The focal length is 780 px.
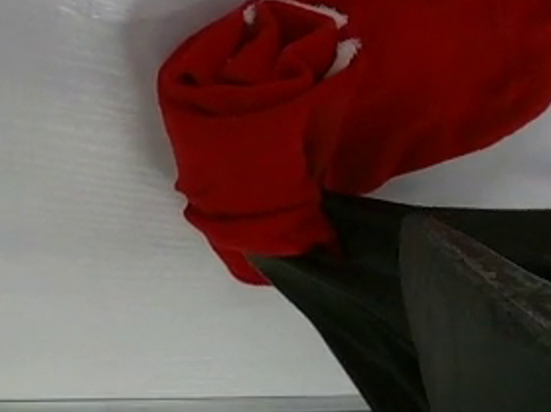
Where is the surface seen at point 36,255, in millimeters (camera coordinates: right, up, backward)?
(-73, -15, -233)

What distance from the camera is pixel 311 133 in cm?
19.7

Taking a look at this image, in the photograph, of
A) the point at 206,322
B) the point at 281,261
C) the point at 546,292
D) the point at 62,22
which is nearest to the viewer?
the point at 546,292

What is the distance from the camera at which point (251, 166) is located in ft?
0.638

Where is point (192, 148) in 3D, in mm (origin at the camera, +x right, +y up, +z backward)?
(-21, 15, -195)

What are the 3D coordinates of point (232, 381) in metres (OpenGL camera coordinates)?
(-0.018, -0.068, -0.307)

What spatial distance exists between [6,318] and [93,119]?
0.255 ft

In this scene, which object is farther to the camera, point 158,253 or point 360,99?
point 158,253

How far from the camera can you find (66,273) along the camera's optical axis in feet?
0.790

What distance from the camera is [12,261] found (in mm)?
230

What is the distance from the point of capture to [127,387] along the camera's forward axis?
0.287 m

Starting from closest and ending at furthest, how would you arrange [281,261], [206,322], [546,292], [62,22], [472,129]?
[546,292], [62,22], [281,261], [472,129], [206,322]

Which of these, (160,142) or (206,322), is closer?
(160,142)

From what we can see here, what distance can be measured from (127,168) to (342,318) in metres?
0.075

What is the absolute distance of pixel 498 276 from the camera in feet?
0.364

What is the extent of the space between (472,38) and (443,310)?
0.120m

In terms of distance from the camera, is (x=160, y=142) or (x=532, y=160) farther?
(x=532, y=160)

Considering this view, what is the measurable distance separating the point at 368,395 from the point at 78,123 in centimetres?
11.3

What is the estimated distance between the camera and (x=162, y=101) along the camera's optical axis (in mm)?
193

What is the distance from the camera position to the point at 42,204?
221 mm

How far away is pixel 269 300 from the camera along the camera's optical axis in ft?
0.933
